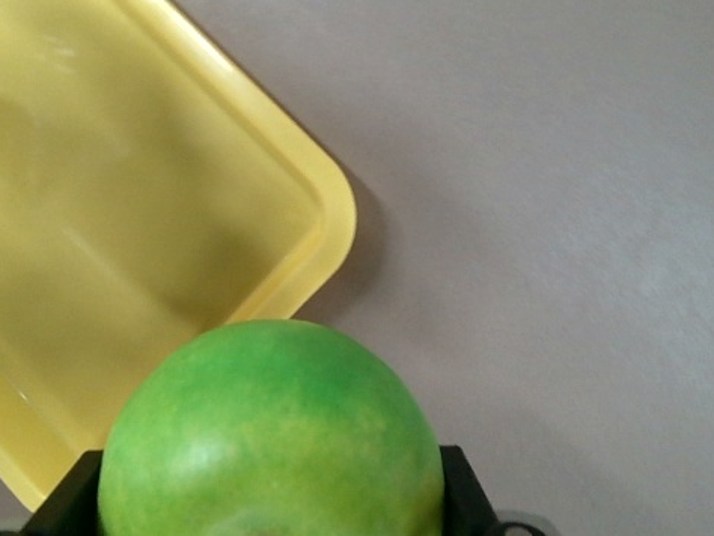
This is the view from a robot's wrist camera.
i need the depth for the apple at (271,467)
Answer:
Approximately 110 mm.
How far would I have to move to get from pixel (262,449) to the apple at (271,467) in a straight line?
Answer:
Approximately 4 mm.
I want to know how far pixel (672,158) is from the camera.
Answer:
Approximately 261 mm.
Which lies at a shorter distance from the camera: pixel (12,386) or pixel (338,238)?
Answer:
Pixel (338,238).
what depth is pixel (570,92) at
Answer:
Approximately 265 mm.
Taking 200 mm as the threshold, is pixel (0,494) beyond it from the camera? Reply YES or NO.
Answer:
YES.
